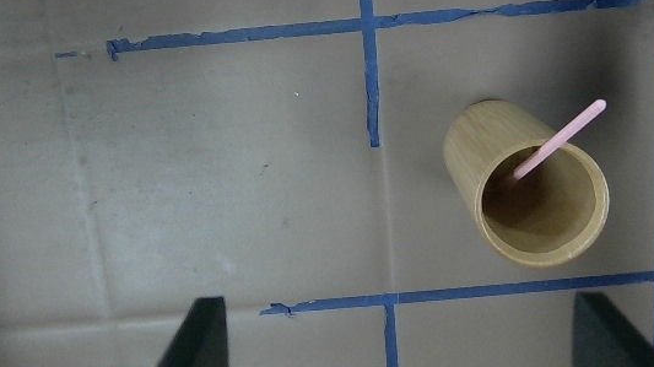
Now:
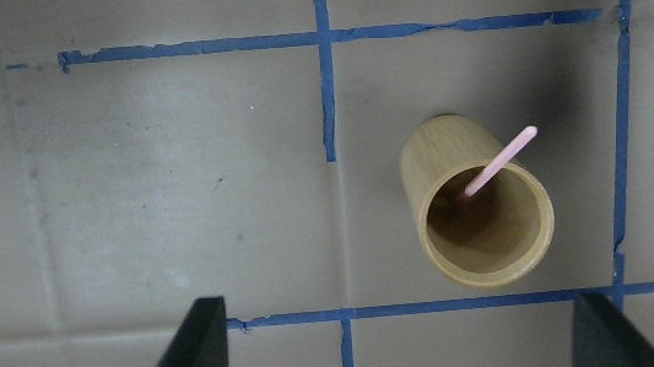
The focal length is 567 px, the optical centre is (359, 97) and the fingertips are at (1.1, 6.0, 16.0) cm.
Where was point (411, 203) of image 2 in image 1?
[461, 185]
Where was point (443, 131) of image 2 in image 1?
[490, 115]
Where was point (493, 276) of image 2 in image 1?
[548, 256]
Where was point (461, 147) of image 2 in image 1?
[514, 129]
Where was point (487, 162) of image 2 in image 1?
[544, 142]
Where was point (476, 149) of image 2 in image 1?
[529, 130]
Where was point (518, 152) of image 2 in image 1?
[578, 131]
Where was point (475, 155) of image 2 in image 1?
[530, 135]
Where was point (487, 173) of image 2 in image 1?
[543, 153]
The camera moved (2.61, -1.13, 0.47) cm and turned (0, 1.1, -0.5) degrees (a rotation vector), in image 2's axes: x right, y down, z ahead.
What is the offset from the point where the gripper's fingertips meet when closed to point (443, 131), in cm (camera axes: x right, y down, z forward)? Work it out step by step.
Same point in image 1: (490, 115)
Lens distortion: small
With the camera's turn undone = (490, 115) rotated by (0, -1.1, 0.5) degrees = (478, 116)
Parallax in x = 478 - 443 = 35 px
Pixels from centre = 478 - 359 = 119 px
Depth = (focal length * move right - pixels from centre * move ahead) / parallax = (567 * 2.61 - 119 * 0.47) / 35 = (1479.87 - 55.93) / 35 = 1423.94 / 35 = 40.7 cm
Right of the camera = (x - centre x) * depth / focal length = (443 - 359) * 40.7 / 567 = 6.0 cm
Down from the camera = (y - centre y) * depth / focal length = (131 - 97) * 40.7 / 567 = 2.4 cm
Offset = (right, down, depth) - fingertips = (6.0, 2.4, 40.7) - (1.1, 6.0, 16.0) = (4.9, -3.6, 24.7) cm
Between the fingers? no
